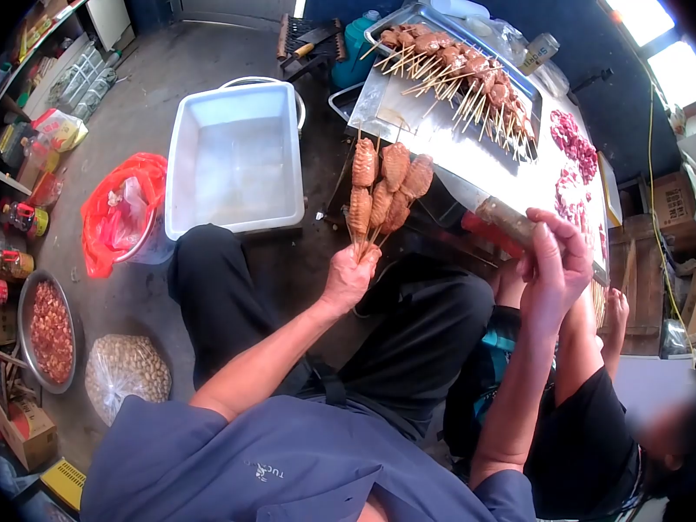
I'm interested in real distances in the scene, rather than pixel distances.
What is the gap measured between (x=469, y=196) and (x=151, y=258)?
2.529ft

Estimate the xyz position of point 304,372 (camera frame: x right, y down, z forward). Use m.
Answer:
(-0.076, 0.194, 0.431)

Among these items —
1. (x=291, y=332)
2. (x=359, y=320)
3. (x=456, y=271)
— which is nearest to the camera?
(x=291, y=332)

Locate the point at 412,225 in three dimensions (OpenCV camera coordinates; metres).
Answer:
(0.224, -0.124, 0.902)

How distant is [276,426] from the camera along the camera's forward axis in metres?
0.242

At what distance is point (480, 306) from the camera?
384 mm

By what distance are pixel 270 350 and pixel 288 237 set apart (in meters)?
0.519

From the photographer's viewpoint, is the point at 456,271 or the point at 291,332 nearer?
the point at 291,332

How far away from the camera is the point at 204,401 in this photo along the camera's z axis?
25.7 cm

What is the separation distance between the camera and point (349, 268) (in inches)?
15.35

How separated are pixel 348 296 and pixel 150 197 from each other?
1.727 feet

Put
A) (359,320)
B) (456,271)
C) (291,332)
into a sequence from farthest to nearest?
(359,320) > (456,271) > (291,332)

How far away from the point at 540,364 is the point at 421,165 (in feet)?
1.031

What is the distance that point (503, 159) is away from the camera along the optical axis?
0.419 m

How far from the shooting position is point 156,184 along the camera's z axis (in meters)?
0.518

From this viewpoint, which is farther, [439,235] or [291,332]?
[439,235]

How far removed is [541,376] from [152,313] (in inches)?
37.14

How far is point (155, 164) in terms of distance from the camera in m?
0.539

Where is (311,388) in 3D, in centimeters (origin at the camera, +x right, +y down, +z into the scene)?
(-6.0, 20.9, 39.9)

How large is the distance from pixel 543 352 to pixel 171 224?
606 millimetres

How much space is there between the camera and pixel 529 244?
220 millimetres

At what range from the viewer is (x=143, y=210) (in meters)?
0.492
